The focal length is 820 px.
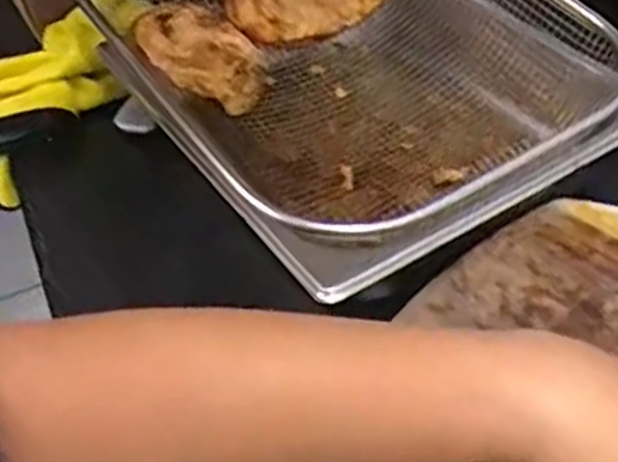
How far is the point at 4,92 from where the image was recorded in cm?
63.7

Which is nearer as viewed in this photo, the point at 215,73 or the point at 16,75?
the point at 215,73

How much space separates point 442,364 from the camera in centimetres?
28.7

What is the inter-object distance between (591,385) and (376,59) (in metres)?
0.399

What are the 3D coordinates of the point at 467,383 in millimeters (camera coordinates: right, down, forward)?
(55, 53, 283)

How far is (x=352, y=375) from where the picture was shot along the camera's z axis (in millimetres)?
293

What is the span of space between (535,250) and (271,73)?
243mm

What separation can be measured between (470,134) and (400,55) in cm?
8.9

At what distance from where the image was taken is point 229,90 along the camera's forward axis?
56.0 cm

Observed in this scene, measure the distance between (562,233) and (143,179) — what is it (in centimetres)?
26.3

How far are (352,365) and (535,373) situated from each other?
64 millimetres

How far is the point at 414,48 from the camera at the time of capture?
622 mm

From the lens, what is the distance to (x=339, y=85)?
1.983 feet

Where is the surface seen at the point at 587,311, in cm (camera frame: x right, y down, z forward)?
(14.9, 4.4, 43.1)

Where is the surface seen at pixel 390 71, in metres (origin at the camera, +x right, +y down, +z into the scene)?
(0.062, -0.122, 0.619)

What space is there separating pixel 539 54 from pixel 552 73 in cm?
1.8

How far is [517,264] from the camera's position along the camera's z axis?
0.463m

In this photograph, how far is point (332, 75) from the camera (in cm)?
61.2

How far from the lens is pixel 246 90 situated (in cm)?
56.4
